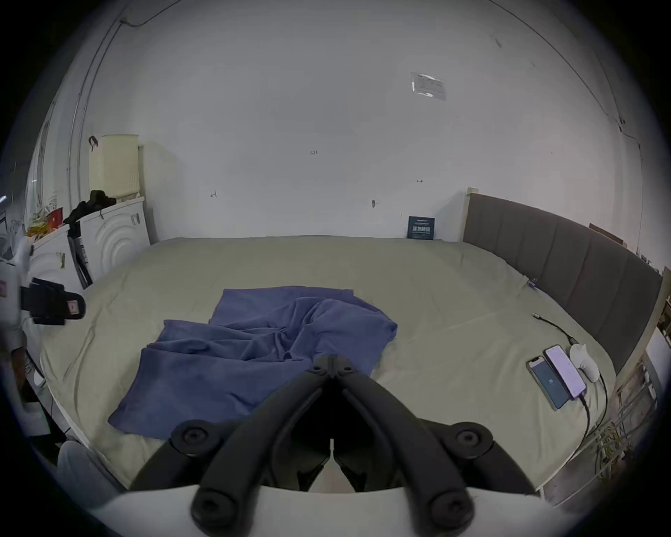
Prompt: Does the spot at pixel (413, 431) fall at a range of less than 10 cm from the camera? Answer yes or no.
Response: yes

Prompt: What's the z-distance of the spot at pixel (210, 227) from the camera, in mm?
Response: About 1123 mm.

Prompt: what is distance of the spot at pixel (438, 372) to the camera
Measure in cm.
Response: Close to 29 cm.

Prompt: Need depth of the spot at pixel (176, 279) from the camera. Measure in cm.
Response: Estimated at 56 cm.

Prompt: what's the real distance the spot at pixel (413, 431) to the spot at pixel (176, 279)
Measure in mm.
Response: Looks like 785 mm.

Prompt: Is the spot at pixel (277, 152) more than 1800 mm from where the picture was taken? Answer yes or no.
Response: no

